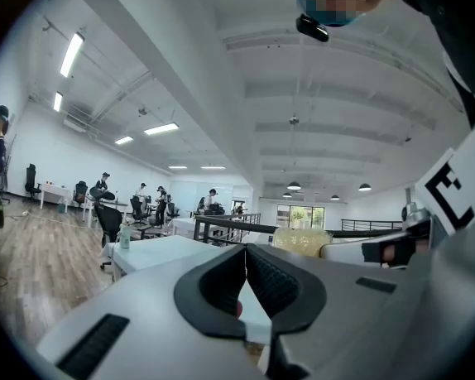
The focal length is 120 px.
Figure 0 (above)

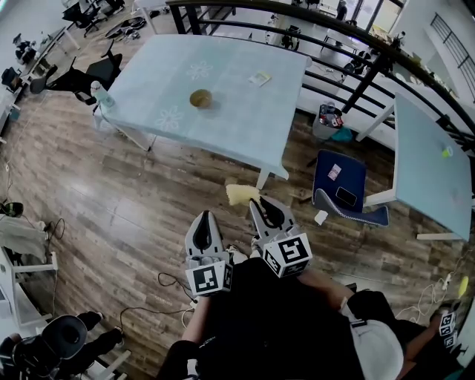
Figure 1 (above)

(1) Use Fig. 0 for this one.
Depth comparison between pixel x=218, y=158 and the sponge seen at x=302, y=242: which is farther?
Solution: pixel x=218, y=158
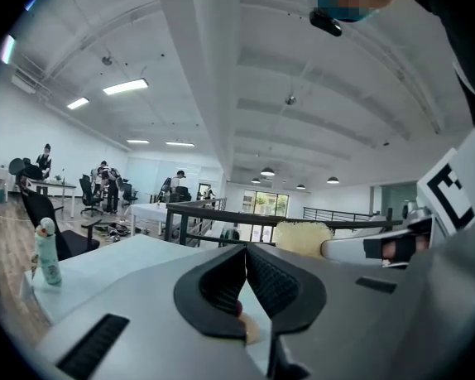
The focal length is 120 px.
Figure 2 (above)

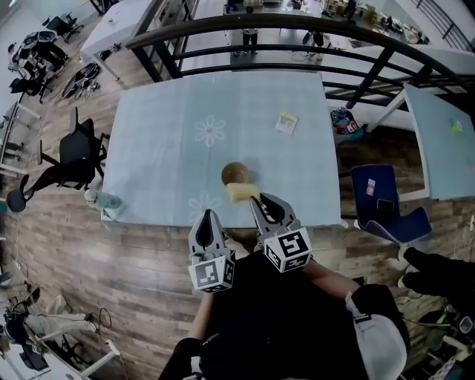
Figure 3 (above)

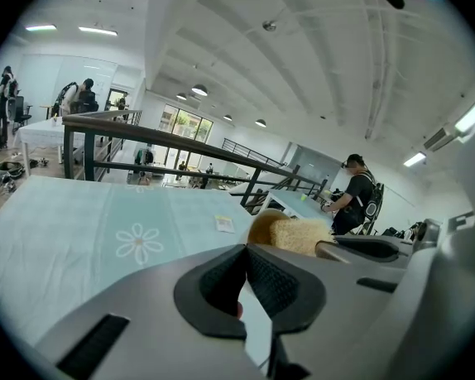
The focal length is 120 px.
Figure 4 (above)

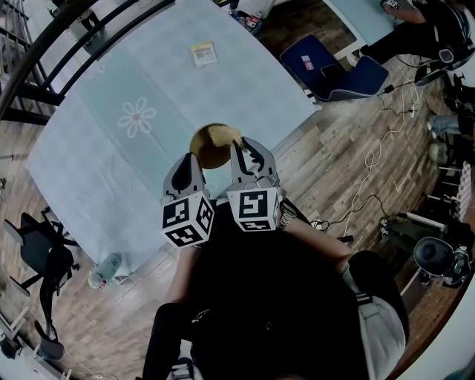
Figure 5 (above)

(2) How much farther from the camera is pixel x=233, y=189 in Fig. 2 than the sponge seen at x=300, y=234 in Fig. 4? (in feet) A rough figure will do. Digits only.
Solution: 21
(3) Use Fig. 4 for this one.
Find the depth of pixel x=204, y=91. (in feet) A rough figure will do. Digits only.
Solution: 10
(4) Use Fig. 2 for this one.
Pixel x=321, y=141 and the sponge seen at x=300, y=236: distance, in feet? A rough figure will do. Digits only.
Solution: 17
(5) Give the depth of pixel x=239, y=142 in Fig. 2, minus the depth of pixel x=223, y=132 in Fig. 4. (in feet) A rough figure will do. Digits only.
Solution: -6
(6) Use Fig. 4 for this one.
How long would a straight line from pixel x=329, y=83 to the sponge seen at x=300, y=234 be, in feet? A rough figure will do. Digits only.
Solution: 14
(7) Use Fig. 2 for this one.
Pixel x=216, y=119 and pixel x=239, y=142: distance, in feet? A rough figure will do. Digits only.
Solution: 11
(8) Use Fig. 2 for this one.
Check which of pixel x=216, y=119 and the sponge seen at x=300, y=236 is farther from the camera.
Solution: pixel x=216, y=119
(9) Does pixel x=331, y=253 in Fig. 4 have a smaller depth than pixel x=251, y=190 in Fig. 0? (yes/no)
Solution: Yes
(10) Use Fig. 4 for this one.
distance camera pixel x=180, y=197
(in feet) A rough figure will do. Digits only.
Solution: 2
